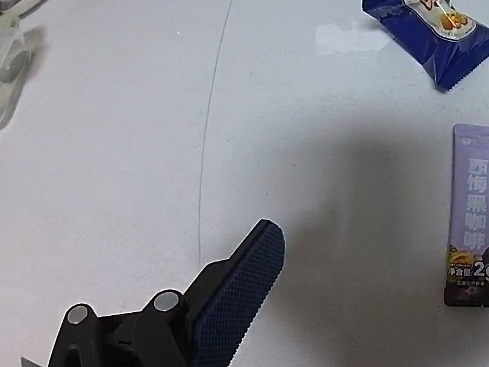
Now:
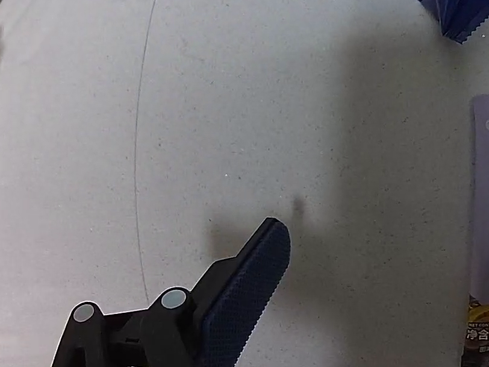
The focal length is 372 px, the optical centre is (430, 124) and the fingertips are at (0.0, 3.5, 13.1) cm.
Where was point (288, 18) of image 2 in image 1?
[333, 66]
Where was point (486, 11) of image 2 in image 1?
[464, 73]
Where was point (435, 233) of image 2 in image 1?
[428, 206]
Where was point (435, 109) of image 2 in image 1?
[429, 131]
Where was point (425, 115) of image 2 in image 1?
[423, 134]
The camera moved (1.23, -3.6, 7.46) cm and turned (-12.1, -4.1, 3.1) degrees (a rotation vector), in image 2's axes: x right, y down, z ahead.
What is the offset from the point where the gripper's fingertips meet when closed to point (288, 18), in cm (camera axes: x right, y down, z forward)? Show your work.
Match in image 1: (333, 66)
Lens distortion: too large to triangulate
Depth by eye: about 15.0 cm
Right of the camera: about -6.2 cm
Down from the camera: about -4.6 cm
From the fingertips = (right, down, depth) - fingertips = (-6.2, -4.6, 15.0) - (0.0, 3.5, 13.1) = (-6.2, -8.1, 1.9) cm
Between the fingers? no
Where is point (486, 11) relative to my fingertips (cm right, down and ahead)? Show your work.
Match in image 1: (464, 73)
Lens distortion: too large to triangulate
Depth by eye: about 13.9 cm
Right of the camera: about 2.2 cm
Down from the camera: about -4.4 cm
From the fingertips = (right, down, depth) - fingertips = (2.2, -4.4, 13.9) - (0.0, 3.5, 13.1) = (2.2, -7.9, 0.8) cm
Between the fingers? no
